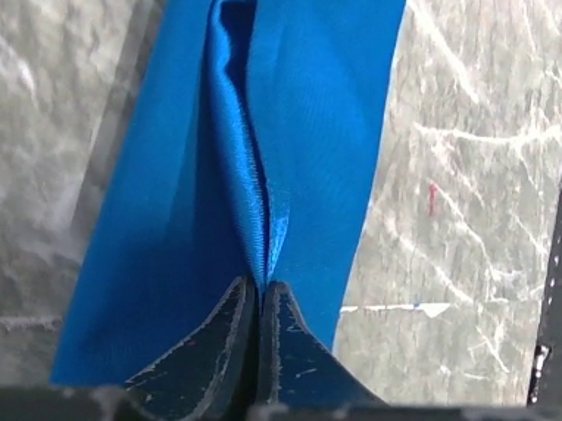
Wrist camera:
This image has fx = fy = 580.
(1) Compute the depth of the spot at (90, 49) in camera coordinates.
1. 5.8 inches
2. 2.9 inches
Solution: 1
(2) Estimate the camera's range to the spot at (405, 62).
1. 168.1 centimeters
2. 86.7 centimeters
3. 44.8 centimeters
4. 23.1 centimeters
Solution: 4
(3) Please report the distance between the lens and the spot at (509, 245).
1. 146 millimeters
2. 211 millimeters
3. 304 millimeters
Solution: 3
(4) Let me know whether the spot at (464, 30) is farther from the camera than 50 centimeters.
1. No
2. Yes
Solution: 1
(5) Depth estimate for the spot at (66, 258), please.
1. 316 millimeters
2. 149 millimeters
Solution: 2
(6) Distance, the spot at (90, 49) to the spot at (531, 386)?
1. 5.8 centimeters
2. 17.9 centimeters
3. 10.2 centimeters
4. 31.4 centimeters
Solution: 4
